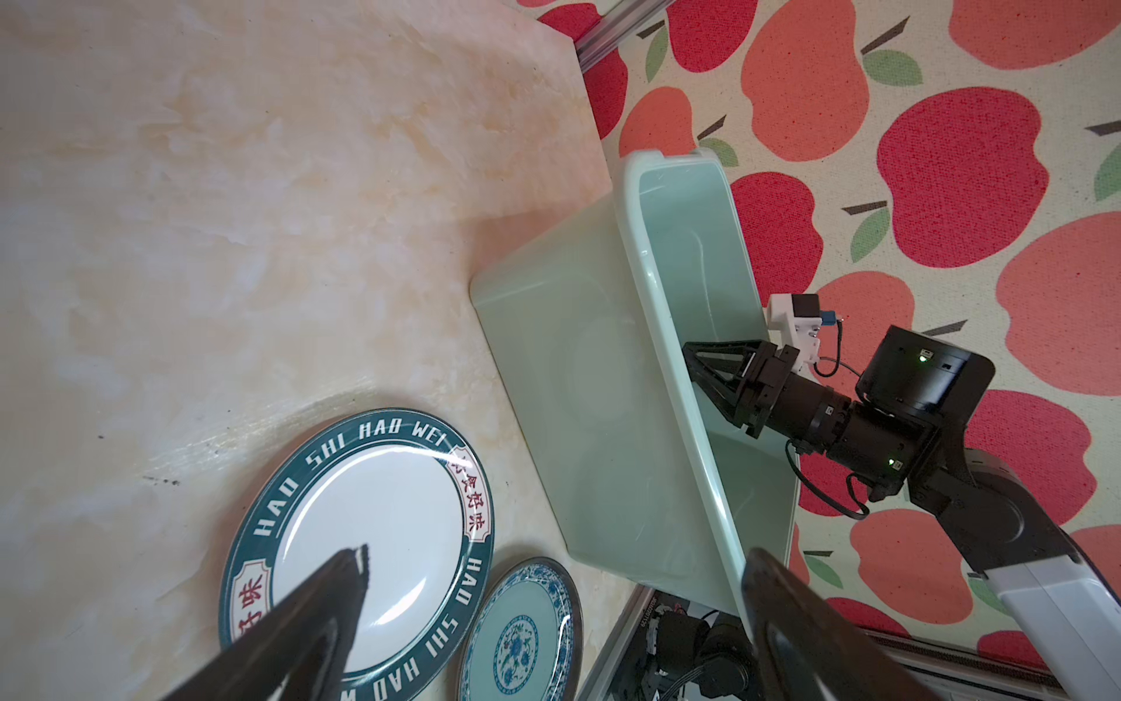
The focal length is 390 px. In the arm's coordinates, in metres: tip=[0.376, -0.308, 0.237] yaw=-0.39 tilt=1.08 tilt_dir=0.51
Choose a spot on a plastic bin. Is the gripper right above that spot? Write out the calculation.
Plastic bin: pixel (671, 492)
Where the gripper would land: (281, 511)
Error right in the image ≈ 0.213 m
Error up in the image ≈ 0.004 m
Image right, in the arm's axes = (cos(yaw), sin(yaw)) = (cos(-0.39), sin(-0.39)) = (0.925, -0.380)
Image up, in the arm's axes = (-sin(yaw), cos(yaw)) = (0.380, 0.925)
Move = error right * image right + error up * image up = 0.213 * (0.925, -0.380) + 0.004 * (0.380, 0.925) = (0.199, -0.077) m
New position = tip + move = (0.376, -0.308) + (0.199, -0.077) = (0.575, -0.385) m
Length of the move = sqrt(0.199^2 + (-0.077)^2) = 0.213 m
Lined up (within 0.02 m)? 0.213 >= 0.02, so no
